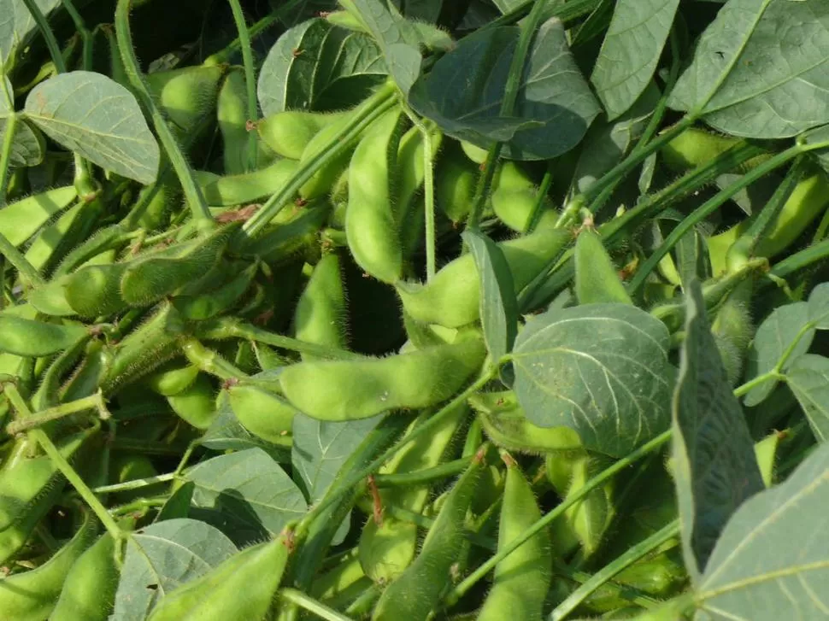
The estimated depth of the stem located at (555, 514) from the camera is 37.3 centimeters.
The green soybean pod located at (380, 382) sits 39.2 centimeters from the camera.
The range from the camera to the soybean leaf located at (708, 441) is 32.1 centimeters.
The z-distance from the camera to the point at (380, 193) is 43.7 centimeters.
